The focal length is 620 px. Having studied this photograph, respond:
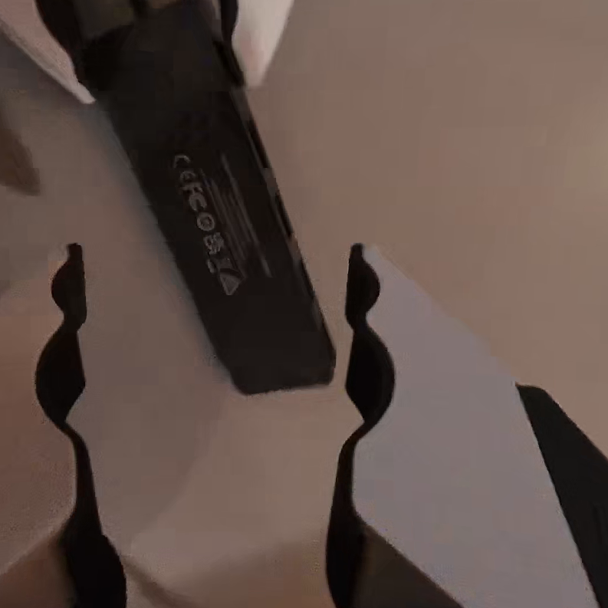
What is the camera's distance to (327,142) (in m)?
0.21

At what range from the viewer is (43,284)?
110mm

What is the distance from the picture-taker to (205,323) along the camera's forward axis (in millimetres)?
181

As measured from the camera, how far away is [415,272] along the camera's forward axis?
24.0cm

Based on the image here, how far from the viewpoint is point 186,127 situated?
0.15 meters

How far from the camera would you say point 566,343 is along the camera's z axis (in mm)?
304

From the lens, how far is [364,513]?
0.07 m

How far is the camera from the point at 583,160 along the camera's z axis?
0.29 metres
